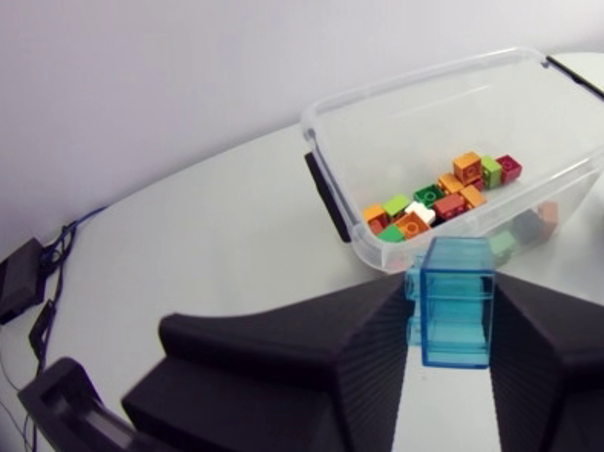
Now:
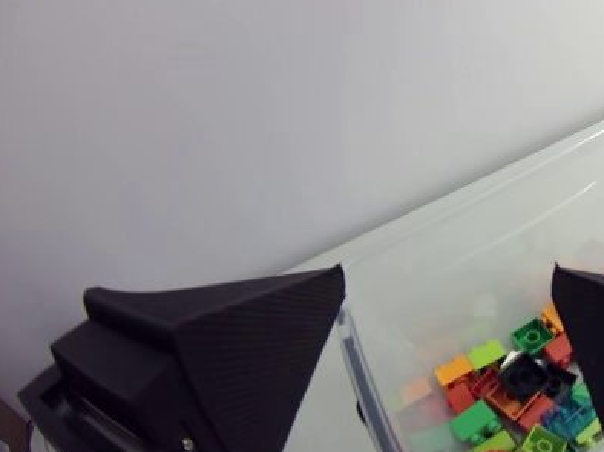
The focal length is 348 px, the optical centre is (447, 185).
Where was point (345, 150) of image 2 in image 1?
[298, 49]
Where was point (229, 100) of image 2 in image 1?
out of view
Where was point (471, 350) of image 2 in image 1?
[384, 202]
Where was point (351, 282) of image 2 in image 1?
[315, 119]
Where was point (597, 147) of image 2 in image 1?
[492, 62]
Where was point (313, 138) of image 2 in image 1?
[275, 36]
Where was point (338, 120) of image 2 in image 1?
[298, 23]
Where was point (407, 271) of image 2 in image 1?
[351, 119]
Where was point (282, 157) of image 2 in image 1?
[247, 48]
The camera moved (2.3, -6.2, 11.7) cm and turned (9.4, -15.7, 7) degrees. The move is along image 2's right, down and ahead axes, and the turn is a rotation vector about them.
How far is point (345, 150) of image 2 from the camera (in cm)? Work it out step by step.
In image 1: (298, 49)
Lens distortion: too large to triangulate
Estimated depth ~ 44.6 cm
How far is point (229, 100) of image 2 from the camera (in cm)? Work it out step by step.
In image 1: out of view, so can't triangulate
Estimated depth ~ 34.8 cm
